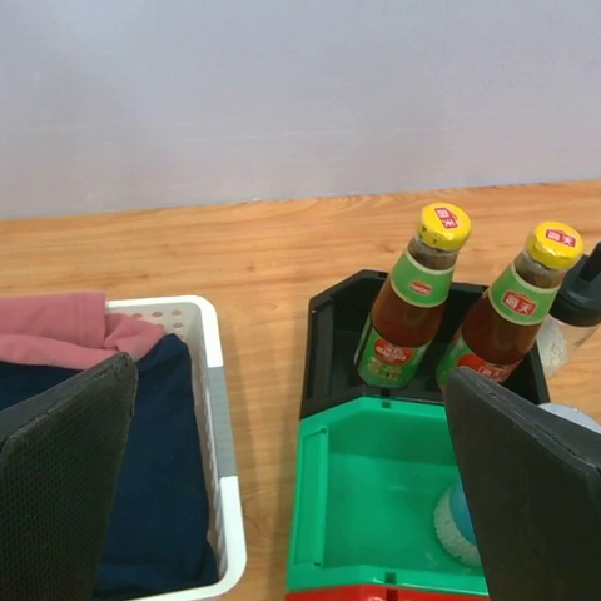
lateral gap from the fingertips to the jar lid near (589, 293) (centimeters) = 23 to the right
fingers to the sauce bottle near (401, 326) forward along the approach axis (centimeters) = 16
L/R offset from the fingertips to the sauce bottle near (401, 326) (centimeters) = 7 to the right
